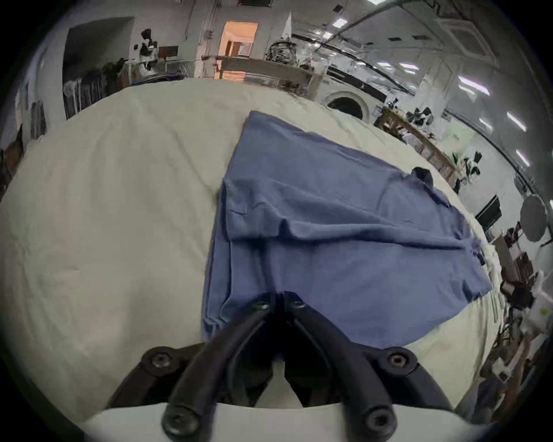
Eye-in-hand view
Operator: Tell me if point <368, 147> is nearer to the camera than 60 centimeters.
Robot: yes
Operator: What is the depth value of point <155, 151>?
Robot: 14.2 centimeters
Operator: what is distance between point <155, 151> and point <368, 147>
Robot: 44.2 centimeters
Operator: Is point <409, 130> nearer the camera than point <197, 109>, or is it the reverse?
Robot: point <197, 109>
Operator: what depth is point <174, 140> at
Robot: 16.1 centimeters
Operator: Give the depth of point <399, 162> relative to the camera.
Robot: 37.8 centimeters
